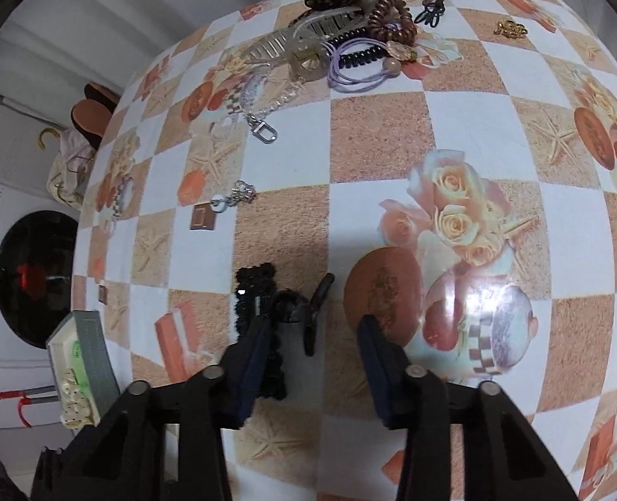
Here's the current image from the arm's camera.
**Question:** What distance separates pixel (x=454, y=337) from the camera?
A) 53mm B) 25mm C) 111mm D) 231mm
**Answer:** C

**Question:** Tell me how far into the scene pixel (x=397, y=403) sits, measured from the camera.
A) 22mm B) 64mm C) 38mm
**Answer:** B

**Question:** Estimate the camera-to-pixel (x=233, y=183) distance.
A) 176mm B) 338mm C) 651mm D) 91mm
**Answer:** A

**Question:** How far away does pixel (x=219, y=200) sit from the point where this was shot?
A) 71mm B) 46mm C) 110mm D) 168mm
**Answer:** D

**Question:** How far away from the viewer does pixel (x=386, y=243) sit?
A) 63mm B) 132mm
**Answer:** B

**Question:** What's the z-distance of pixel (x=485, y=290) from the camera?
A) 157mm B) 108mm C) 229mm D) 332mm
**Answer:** B

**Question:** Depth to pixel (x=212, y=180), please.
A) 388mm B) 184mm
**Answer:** B

